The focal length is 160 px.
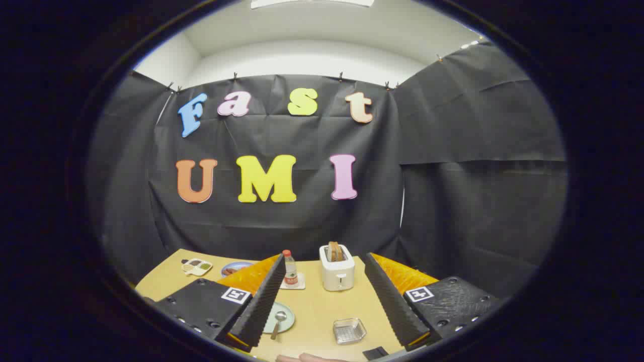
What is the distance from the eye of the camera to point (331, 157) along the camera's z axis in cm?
96.8

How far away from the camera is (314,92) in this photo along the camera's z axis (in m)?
0.957

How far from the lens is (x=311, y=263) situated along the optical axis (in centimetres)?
76.7

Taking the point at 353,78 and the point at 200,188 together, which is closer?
the point at 200,188

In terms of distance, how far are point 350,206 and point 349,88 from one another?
3.229 ft

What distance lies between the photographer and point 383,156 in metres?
0.990

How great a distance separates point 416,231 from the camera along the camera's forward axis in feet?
2.750

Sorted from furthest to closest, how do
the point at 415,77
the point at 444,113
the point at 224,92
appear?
1. the point at 224,92
2. the point at 415,77
3. the point at 444,113

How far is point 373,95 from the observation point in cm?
100.8

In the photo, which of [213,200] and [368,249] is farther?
[368,249]

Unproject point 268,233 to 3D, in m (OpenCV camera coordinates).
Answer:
(-0.346, 0.330, 0.882)

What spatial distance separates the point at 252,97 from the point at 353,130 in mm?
764

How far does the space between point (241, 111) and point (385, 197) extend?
115.5 centimetres

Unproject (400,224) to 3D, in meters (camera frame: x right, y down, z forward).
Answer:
(0.506, 0.313, 0.998)

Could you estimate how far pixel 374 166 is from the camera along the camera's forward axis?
3.276ft

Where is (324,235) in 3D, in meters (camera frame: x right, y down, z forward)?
(-0.015, 0.357, 0.948)

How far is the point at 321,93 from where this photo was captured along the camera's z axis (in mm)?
967

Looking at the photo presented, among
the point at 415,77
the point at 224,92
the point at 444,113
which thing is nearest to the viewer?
the point at 444,113

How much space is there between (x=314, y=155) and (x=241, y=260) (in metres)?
0.831

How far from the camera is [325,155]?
3.175 feet

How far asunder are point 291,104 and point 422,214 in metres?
1.136

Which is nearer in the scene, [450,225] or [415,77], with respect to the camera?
[450,225]

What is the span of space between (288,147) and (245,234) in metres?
0.658
